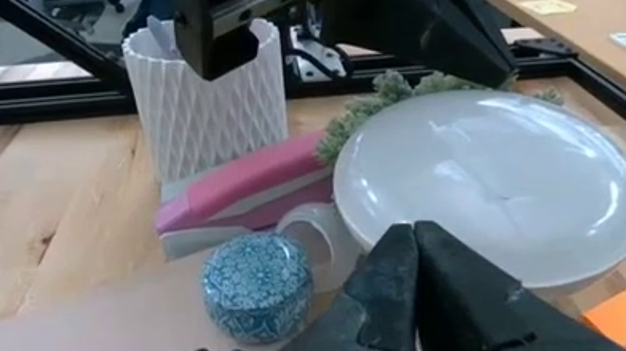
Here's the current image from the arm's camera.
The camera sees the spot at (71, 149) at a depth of 52.3 cm.
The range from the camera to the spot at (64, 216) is 43.0 cm.
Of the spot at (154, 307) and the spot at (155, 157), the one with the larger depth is the spot at (155, 157).
